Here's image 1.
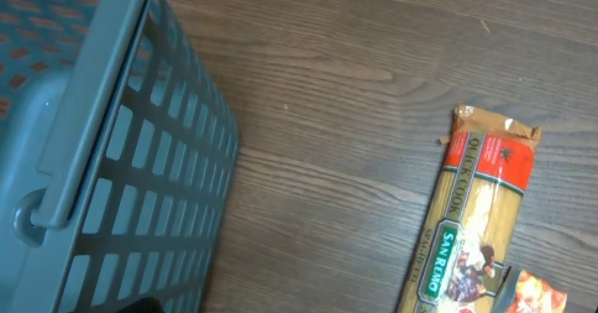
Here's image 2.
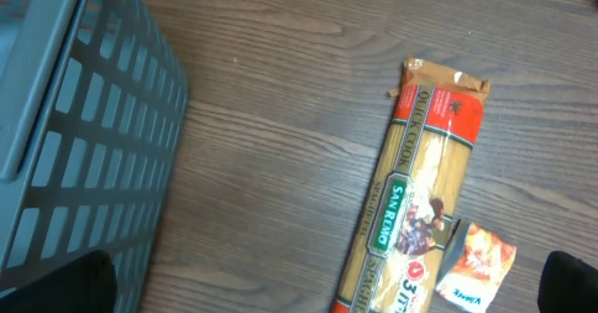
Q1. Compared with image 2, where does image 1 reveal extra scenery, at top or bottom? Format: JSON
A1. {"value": "top"}

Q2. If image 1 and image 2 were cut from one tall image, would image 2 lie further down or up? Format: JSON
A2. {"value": "down"}

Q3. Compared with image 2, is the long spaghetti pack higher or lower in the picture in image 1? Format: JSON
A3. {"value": "lower"}

